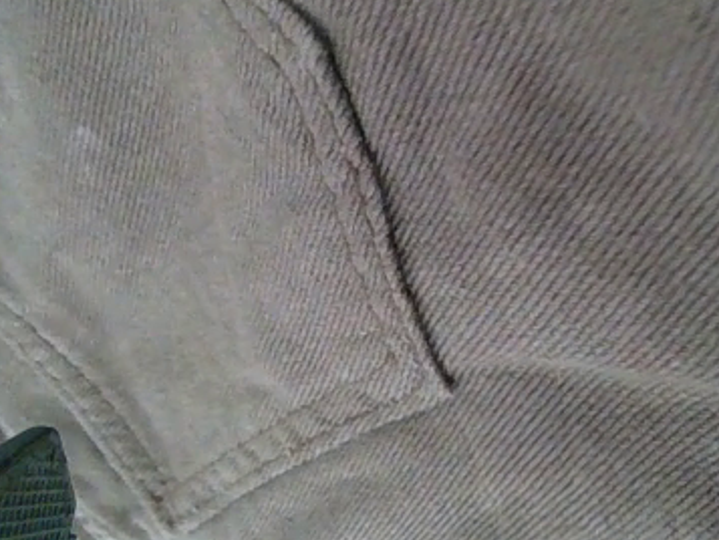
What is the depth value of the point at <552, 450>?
0.115 m.
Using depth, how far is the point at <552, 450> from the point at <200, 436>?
0.085 m.
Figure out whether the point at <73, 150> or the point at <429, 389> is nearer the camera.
The point at <429, 389>.
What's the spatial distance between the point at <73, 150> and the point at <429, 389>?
0.084 m.
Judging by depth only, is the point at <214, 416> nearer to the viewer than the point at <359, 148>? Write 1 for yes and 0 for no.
0
